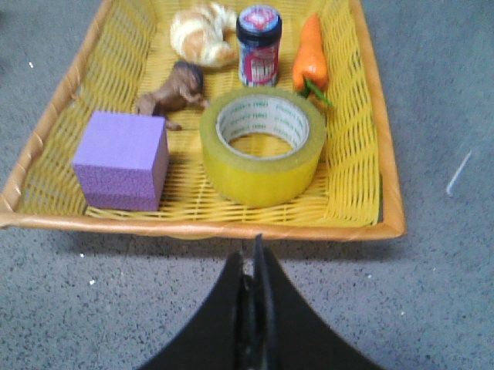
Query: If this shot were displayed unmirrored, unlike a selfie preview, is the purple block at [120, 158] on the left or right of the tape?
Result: left
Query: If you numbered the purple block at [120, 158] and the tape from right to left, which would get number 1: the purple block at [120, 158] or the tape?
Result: the tape
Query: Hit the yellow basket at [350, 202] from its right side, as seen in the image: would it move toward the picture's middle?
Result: yes
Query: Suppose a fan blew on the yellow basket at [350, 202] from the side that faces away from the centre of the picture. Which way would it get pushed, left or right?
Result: left
